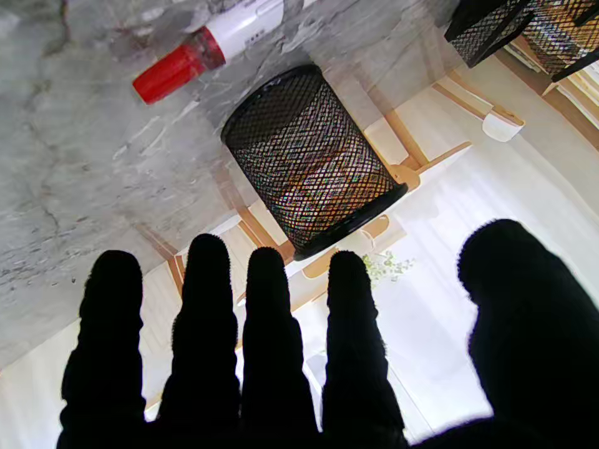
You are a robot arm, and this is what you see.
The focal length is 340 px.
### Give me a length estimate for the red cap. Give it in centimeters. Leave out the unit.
2.6

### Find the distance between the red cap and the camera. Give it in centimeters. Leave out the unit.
12.1

